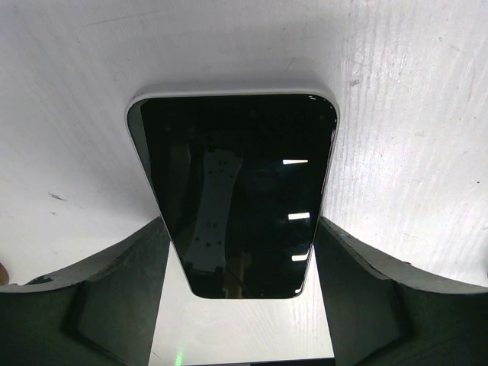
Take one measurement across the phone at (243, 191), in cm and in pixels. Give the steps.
Physical size ≈ 7.0 cm
Edge pixels: (153, 191), (323, 191)
Size in the image = 323 - 153 = 170 px
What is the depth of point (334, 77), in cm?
9.7
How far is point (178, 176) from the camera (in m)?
0.118
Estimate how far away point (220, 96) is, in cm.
9.5
